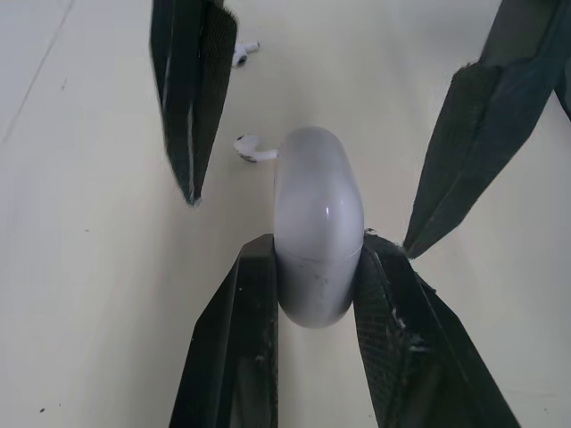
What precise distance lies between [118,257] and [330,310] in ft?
0.482

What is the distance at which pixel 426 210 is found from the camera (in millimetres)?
82

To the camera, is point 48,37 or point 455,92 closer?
point 455,92

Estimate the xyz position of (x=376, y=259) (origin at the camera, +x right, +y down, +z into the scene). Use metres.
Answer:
(0.019, 0.010, 0.074)

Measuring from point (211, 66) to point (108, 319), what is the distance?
0.146m

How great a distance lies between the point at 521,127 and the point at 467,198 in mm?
18

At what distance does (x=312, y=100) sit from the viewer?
0.246 meters

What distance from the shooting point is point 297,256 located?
75 millimetres

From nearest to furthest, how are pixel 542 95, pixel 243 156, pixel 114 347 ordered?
1. pixel 542 95
2. pixel 114 347
3. pixel 243 156

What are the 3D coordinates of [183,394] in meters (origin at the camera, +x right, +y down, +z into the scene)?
(-0.016, 0.028, 0.055)

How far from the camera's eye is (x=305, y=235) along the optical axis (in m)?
0.073

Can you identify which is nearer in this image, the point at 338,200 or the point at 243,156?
the point at 338,200

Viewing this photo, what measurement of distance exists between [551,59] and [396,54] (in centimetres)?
23.0

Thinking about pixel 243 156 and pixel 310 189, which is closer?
pixel 310 189

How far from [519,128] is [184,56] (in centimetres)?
7.2

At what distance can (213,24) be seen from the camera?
0.248 feet

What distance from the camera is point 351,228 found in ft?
0.245

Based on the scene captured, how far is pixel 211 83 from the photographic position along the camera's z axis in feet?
0.268

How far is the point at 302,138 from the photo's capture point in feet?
0.298

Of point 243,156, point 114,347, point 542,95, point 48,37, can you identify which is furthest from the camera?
point 48,37

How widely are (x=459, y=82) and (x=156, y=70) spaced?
0.223 feet

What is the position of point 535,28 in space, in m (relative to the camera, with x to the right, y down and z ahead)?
(0.047, -0.035, 0.065)

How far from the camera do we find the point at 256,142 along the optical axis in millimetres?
221
